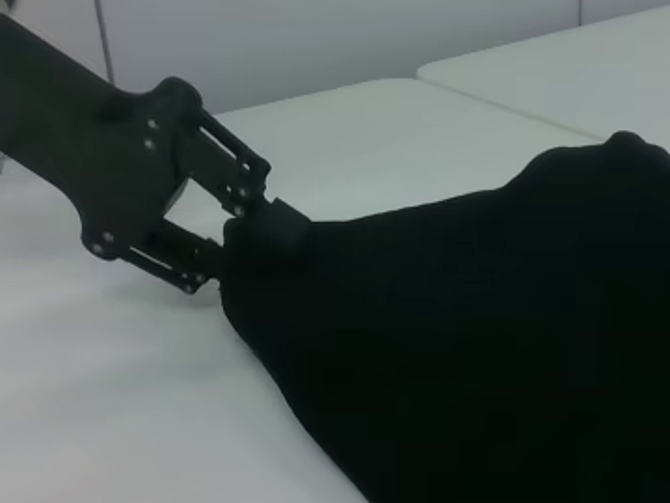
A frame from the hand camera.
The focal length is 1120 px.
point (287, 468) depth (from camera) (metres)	0.378
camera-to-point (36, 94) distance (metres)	0.446
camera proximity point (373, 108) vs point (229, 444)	point (229, 444)
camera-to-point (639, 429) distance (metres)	0.373
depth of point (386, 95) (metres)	0.796
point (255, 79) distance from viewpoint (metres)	0.869
